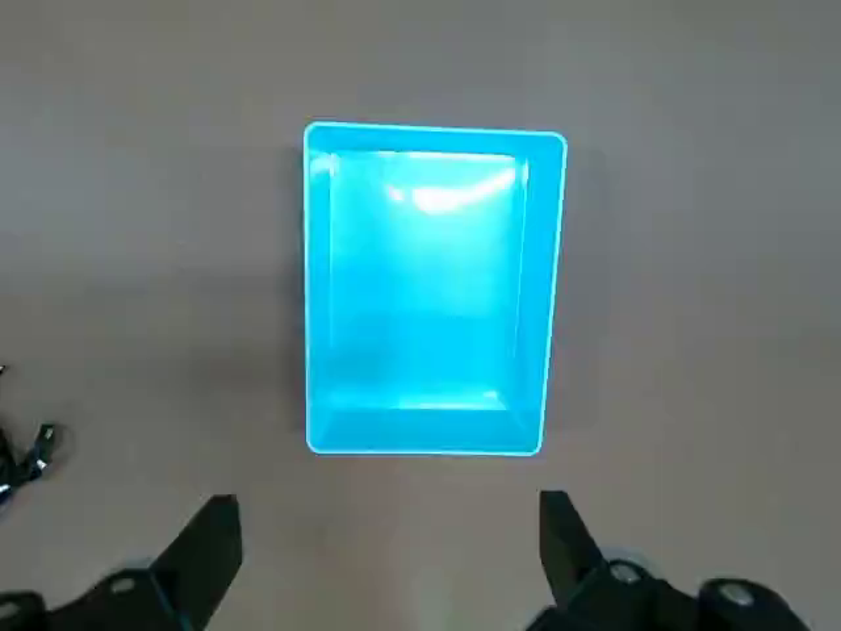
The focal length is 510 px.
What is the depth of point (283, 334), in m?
0.586
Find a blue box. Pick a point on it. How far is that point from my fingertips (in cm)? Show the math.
Where the fingertips would meet: at (394, 496), depth ≈ 15.6 cm
Blue box: at (427, 289), depth ≈ 58.2 cm
Ahead = object depth - fingertip depth = 58.2 - 15.6 = 42.6 cm
Right of the fingertips ≈ 1.5 cm
Down from the fingertips ≈ -8.6 cm
Straight-line distance = √(ahead² + right² + down²) = √(42.6² + 1.5² + (-8.6)²) = 43.5 cm
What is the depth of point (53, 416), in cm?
59.3
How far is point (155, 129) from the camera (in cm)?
53.4
